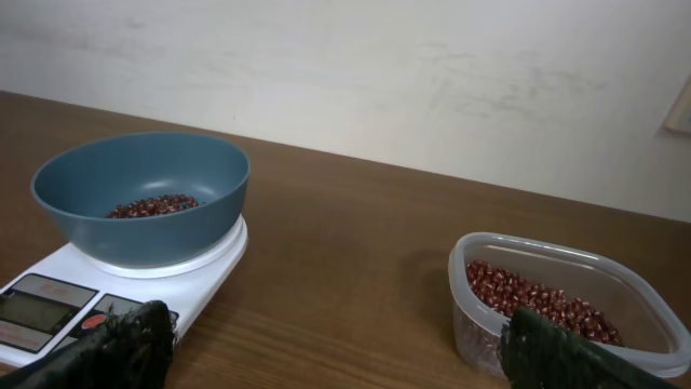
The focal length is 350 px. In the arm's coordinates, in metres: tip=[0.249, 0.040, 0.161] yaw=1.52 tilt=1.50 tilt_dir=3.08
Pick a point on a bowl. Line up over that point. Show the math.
Bowl: pixel (123, 169)
Where the gripper would land: below the picture
Error right in the picture ≈ -0.219 m
Error up in the picture ≈ 0.260 m
Picture right, in the arm's axes = (cos(yaw), sin(yaw)) = (cos(1.52), sin(1.52)) = (0.051, 0.999)
Picture up, in the arm's axes = (-sin(yaw), cos(yaw)) = (-0.999, 0.051)
Move = error right * picture right + error up * picture up = -0.219 * (0.051, 0.999) + 0.260 * (-0.999, 0.051) = (-0.271, -0.206) m
Target = tip + move = (0.249, 0.040) + (-0.271, -0.206) = (-0.022, -0.166) m
Length of the move = sqrt((-0.271)^2 + (-0.206)^2) = 0.340 m
Lined up before the move (within 0.02 m)? 0.340 >= 0.02, so no
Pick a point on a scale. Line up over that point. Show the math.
Scale: pixel (70, 287)
Where the gripper would land: below the picture
Error right in the picture ≈ -0.211 m
Error up in the picture ≈ 0.146 m
Picture right, in the arm's axes = (cos(yaw), sin(yaw)) = (cos(1.52), sin(1.52)) = (0.051, 0.999)
Picture up, in the arm's axes = (-sin(yaw), cos(yaw)) = (-0.999, 0.051)
Move = error right * picture right + error up * picture up = -0.211 * (0.051, 0.999) + 0.146 * (-0.999, 0.051) = (-0.157, -0.203) m
Target = tip + move = (0.249, 0.040) + (-0.157, -0.203) = (0.092, -0.163) m
Length of the move = sqrt((-0.157)^2 + (-0.203)^2) = 0.257 m
Lined up before the move (within 0.02 m)? 0.257 >= 0.02, so no
